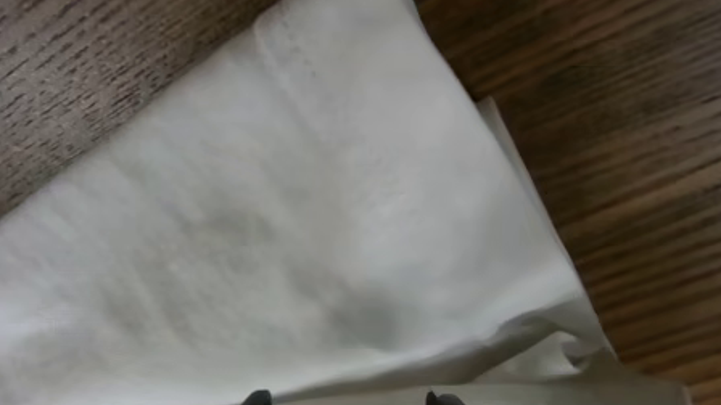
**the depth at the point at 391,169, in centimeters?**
10.7cm, roughly.

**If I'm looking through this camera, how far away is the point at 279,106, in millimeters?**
It's 104mm away.

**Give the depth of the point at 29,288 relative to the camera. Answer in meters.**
Roughly 0.137m from the viewpoint.

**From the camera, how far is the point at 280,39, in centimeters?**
Roughly 9.7cm from the viewpoint.

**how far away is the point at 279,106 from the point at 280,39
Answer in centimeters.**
I'd say 1.3cm.

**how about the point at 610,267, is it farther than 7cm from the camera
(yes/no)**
yes

